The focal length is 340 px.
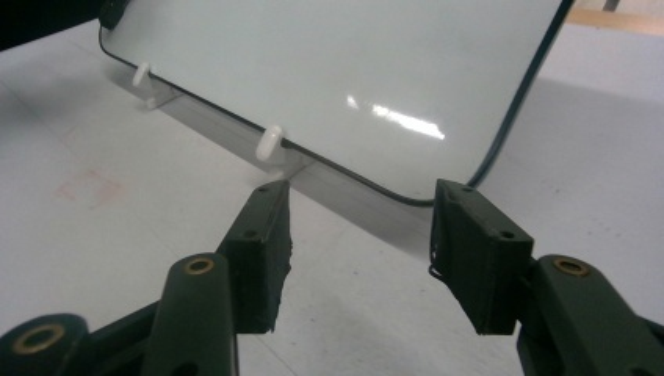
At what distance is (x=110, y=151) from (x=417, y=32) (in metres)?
0.247

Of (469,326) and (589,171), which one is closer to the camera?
(469,326)

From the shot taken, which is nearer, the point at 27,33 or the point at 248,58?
the point at 248,58

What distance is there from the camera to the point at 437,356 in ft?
0.466

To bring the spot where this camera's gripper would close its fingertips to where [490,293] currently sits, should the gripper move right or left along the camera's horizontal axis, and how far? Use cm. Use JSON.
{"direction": "right", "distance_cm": 2.5}

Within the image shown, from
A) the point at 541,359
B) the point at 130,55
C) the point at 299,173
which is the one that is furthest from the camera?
the point at 130,55

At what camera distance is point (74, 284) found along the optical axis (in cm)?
19.0

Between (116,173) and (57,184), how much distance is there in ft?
0.146

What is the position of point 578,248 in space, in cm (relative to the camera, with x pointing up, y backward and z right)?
(-3.0, -16.8, 12.3)

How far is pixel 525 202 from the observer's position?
0.191m

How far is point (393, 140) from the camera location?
0.556 feet

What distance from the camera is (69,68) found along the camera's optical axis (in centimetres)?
39.2

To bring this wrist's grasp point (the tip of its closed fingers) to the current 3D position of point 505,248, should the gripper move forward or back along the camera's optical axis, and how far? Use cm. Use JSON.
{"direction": "back", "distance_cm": 4.3}

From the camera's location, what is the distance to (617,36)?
11.97 inches

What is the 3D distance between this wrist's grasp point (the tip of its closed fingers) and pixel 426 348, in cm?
7.7

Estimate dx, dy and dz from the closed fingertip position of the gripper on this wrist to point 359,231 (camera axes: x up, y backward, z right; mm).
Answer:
(-18, -78, 7)

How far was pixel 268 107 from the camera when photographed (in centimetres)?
21.4

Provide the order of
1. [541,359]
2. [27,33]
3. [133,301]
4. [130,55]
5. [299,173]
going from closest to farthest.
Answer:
[541,359], [133,301], [299,173], [130,55], [27,33]

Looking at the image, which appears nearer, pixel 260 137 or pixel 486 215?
pixel 486 215

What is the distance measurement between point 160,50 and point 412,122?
0.772ft

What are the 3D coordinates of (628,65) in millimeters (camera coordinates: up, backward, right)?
(99, -272, 239)

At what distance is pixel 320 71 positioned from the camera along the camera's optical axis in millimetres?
197

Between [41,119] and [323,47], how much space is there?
0.968 feet

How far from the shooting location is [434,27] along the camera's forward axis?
0.165 meters

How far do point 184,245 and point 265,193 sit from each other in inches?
5.05

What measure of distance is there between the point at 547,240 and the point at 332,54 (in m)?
0.152

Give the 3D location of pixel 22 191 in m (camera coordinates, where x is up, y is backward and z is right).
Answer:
(-0.003, -0.250, -0.228)
